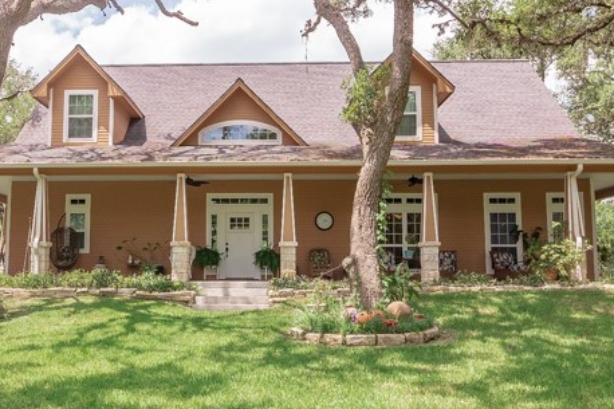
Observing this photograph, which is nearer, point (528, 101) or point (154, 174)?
point (154, 174)

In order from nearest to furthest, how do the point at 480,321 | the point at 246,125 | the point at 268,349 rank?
the point at 268,349, the point at 480,321, the point at 246,125

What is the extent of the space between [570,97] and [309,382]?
20.4 metres

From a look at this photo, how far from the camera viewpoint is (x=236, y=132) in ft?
54.3

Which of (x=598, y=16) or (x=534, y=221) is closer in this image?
(x=598, y=16)

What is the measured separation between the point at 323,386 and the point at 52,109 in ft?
44.4

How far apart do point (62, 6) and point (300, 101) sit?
27.4ft

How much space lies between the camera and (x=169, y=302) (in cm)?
1190

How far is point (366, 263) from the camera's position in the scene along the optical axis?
9782 mm

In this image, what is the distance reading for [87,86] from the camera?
16.4m

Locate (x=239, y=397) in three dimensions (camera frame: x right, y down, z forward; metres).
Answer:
(-0.68, 1.88, 5.50)

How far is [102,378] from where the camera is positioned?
6110 millimetres

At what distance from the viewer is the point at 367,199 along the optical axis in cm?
1022

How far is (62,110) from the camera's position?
16306 mm

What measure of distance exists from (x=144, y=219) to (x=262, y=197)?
3518mm

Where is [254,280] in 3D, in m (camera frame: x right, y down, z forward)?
(-1.53, 2.13, 15.81)

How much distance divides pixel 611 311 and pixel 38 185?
504 inches

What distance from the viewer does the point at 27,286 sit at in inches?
492

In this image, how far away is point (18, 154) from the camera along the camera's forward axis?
14.7 m

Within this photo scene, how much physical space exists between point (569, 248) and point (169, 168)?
9587mm

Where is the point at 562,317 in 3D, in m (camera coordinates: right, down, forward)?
(4.24, 1.93, 10.33)

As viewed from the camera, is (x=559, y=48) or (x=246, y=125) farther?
(x=246, y=125)

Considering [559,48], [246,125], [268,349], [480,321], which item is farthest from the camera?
[246,125]
